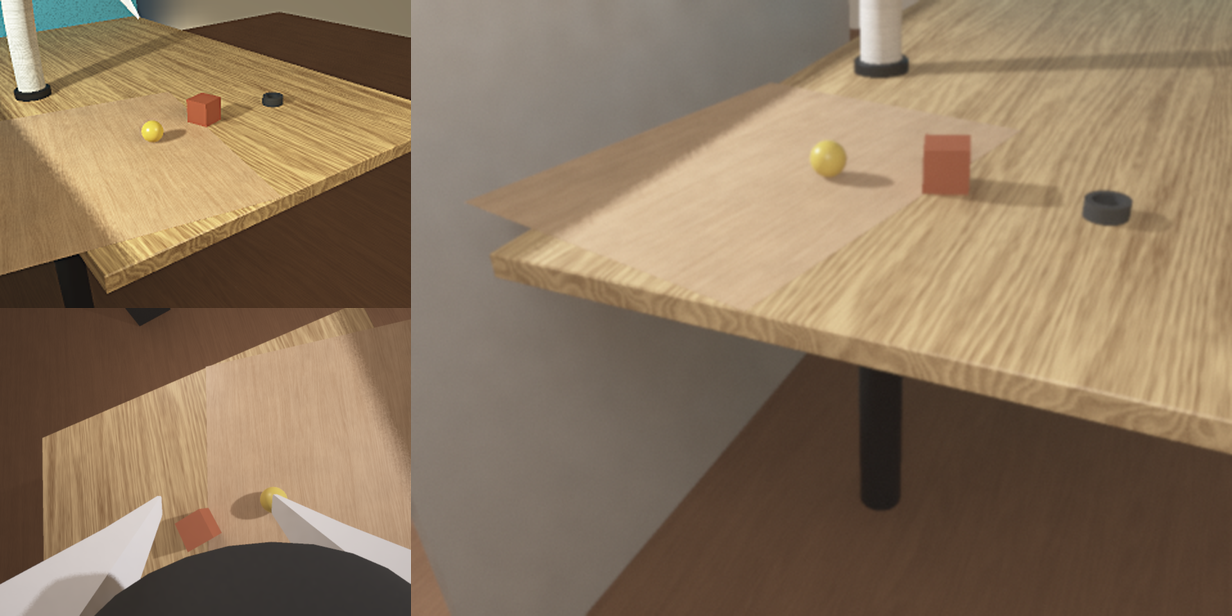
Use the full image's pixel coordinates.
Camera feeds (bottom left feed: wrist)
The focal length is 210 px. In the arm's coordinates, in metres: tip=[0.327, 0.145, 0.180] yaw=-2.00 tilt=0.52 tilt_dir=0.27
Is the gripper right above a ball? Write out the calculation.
Ball: at (268, 497)
Where the gripper would land: (256, 500)
Offset right in the image: about 0.022 m
Offset up in the image: about 0.005 m
Image right, in the arm's axes = (cos(yaw), sin(yaw)) = (cos(-2.00), sin(-2.00)) = (-0.416, -0.909)
Image up, in the arm's axes = (-sin(yaw), cos(yaw)) = (0.909, -0.416)
Move = offset right * image right + offset up * image up = 0.022 * (-0.416, -0.909) + 0.005 * (0.909, -0.416) = (-0.005, -0.022) m
New position = tip + move = (0.327, 0.145) + (-0.005, -0.022) = (0.322, 0.123) m
Distance to move = sqrt((-0.005)^2 + (-0.022)^2) = 0.023 m
Lined up (within 0.02 m)? 0.023 >= 0.02, so no
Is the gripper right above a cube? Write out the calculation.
Cube: at (198, 528)
Where the gripper would land: (256, 500)
Offset right in the image: about -0.091 m
Offset up in the image: about -0.043 m
Image right, in the arm's axes = (cos(yaw), sin(yaw)) = (cos(-2.00), sin(-2.00)) = (-0.416, -0.909)
Image up, in the arm's axes = (-sin(yaw), cos(yaw)) = (0.909, -0.416)
Move = offset right * image right + offset up * image up = -0.091 * (-0.416, -0.909) + (-0.043) * (0.909, -0.416) = (-0.001, 0.101) m
New position = tip + move = (0.327, 0.145) + (-0.001, 0.101) = (0.326, 0.246) m
Distance to move = sqrt((-0.001)^2 + 0.101^2) = 0.101 m
Lined up (within 0.02 m)? 0.101 >= 0.02, so no
